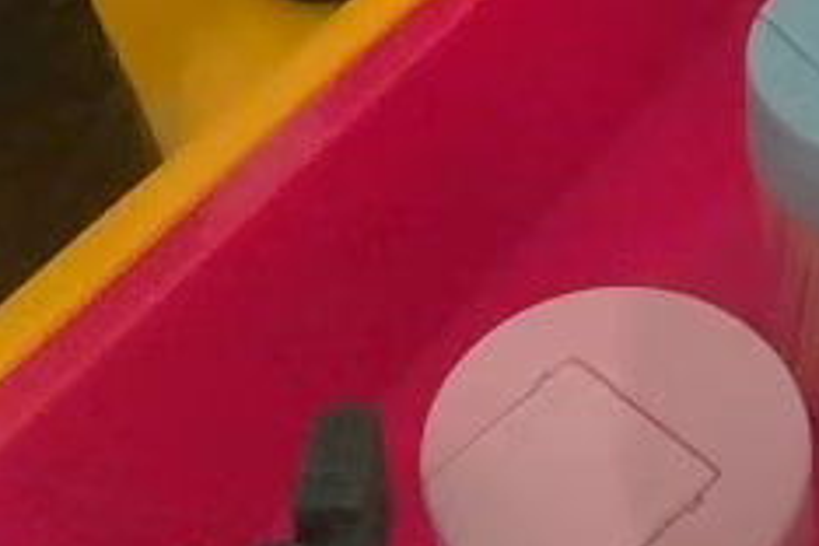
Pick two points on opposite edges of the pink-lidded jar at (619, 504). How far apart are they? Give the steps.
True size: about 4.6 cm
Opposite edges: (430, 518), (814, 490)
Size in the image = sqrt((814 - 430)^2 + (518 - 490)^2) = 385 px
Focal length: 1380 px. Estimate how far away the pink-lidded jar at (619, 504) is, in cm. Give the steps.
Depth = focal length * true size / size in the image = 1380 * 4.6 / 385 = 16.5 cm
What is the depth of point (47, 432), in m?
0.202
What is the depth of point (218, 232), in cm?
21.9
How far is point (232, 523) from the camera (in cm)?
24.3
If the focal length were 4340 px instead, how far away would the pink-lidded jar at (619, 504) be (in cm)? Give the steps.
Depth = focal length * true size / size in the image = 4340 * 4.6 / 385 = 51.9 cm
